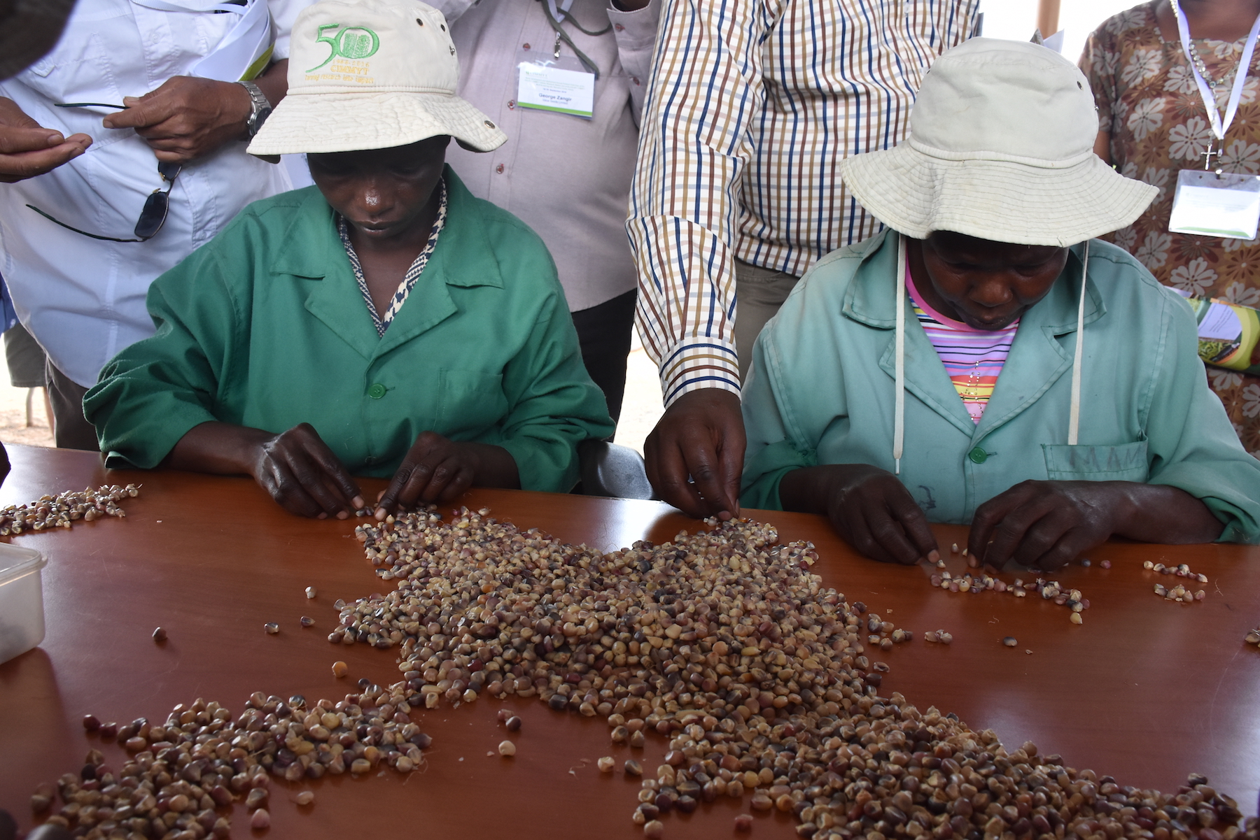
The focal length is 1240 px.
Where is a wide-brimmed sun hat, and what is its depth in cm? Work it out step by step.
Position in the image: (999, 154)
Edges: (843, 161), (1156, 189)
Size in the image = sqrt((1156 - 843)^2 + (189 - 161)^2) = 314 px
Real size: about 29.1 cm
Distance = focal length * real size / size in the image = 1240 * 29.1 / 314 = 114.9 cm
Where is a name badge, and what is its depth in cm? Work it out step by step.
Position in the image: (554, 84)
Edges: (516, 72), (593, 98)
Size in the image = sqrt((593 - 516)^2 + (98 - 72)^2) = 81 px
Real size: about 10.9 cm
Distance = focal length * real size / size in the image = 1240 * 10.9 / 81 = 166.9 cm
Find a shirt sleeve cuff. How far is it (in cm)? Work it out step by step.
Position in the image: (699, 368)
Edges: (661, 378), (738, 358)
Size in the image = sqrt((738 - 661)^2 + (378 - 358)^2) = 80 px
Real size: about 8.1 cm
Distance = focal length * real size / size in the image = 1240 * 8.1 / 80 = 125.5 cm
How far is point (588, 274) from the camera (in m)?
1.766
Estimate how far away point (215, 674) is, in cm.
92.2
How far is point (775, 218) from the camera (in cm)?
150.4
